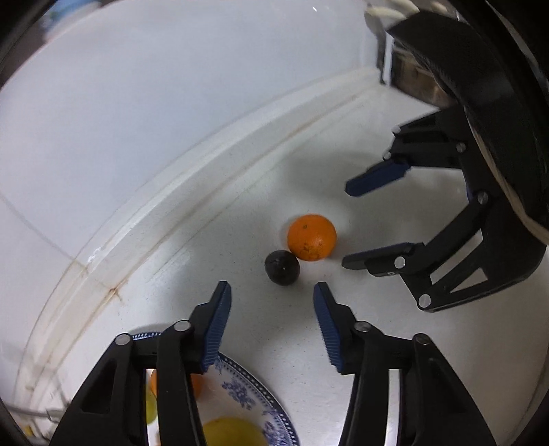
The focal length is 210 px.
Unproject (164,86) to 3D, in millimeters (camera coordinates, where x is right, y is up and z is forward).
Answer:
(-97, 132, 138)

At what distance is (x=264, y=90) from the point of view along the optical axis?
0.732 ft

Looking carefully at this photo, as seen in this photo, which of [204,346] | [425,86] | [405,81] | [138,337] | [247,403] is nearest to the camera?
[204,346]

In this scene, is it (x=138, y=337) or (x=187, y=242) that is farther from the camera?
(x=187, y=242)

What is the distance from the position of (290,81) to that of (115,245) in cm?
30.2

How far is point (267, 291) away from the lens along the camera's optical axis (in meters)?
0.18

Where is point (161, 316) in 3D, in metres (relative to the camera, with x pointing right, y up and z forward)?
(-0.108, -0.081, 0.173)

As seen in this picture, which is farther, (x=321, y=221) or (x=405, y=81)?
(x=405, y=81)

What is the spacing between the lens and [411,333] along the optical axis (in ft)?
0.45

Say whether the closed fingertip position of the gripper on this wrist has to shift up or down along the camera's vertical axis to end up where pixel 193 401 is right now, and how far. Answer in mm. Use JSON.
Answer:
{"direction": "down", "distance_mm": 17}

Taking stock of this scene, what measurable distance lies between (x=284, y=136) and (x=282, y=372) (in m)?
0.29

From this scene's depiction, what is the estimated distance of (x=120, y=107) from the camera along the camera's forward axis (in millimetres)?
119

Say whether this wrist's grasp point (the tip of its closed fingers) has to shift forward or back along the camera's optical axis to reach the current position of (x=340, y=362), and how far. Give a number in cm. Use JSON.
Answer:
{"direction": "back", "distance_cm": 6.6}

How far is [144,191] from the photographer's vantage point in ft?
0.61

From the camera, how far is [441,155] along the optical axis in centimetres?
9.8

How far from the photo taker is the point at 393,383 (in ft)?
0.38

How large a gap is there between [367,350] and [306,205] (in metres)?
0.17

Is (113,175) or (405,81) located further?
(405,81)

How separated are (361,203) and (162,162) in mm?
214

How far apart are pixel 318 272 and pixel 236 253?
0.260ft

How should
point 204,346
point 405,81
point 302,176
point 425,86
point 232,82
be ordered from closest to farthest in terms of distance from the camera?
point 204,346
point 232,82
point 302,176
point 425,86
point 405,81

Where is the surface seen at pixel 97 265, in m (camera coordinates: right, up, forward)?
(-0.183, -0.034, 0.164)

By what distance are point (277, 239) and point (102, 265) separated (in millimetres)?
190

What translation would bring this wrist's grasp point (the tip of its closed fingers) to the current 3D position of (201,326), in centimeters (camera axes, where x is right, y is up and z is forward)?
(-2.9, -0.3, -5.3)

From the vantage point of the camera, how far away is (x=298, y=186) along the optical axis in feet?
0.78

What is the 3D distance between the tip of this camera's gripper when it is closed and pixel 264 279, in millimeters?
53

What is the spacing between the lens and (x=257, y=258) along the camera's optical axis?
19.5 centimetres
